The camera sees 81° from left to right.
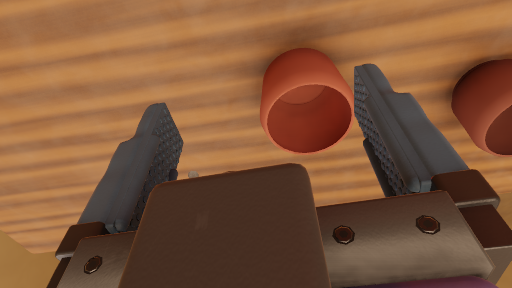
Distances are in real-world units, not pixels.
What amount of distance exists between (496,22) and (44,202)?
67.5 centimetres

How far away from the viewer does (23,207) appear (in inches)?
20.15

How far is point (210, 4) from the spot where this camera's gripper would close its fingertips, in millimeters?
198

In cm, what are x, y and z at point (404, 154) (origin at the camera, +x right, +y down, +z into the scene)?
(4.7, 0.3, 9.5)

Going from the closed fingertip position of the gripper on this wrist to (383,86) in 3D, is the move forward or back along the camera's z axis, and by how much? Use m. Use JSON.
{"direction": "back", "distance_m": 0.033}

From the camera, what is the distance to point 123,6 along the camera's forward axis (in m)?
0.31

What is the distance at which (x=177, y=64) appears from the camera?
1.137 ft

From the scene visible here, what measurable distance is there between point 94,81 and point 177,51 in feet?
0.37

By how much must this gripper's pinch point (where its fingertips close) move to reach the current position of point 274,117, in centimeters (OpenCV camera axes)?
(1.9, -1.1, 18.8)

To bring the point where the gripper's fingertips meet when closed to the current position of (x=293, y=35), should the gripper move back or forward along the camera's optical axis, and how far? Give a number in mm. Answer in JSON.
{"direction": "forward", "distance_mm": 169}

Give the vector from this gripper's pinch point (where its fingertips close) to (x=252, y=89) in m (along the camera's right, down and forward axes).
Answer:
(-0.007, -0.048, 0.211)

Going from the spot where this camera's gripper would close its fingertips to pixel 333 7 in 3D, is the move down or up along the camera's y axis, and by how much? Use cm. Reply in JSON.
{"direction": "up", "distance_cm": 12.1}

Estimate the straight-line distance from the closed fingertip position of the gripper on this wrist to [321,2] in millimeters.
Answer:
203

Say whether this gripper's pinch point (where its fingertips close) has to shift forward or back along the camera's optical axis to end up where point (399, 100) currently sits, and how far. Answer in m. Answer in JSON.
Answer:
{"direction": "back", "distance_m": 0.043}

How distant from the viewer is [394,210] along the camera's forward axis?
0.07 m

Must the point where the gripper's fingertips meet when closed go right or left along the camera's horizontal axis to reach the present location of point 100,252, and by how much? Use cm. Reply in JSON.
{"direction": "left", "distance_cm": 4.2}

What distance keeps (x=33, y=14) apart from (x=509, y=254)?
1.336 ft

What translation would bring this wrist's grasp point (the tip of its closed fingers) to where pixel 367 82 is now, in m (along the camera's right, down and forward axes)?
(0.045, -0.007, -0.028)

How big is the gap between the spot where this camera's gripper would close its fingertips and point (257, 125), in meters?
0.25

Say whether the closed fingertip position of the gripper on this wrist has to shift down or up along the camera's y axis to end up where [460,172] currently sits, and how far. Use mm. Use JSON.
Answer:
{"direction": "down", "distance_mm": 27}
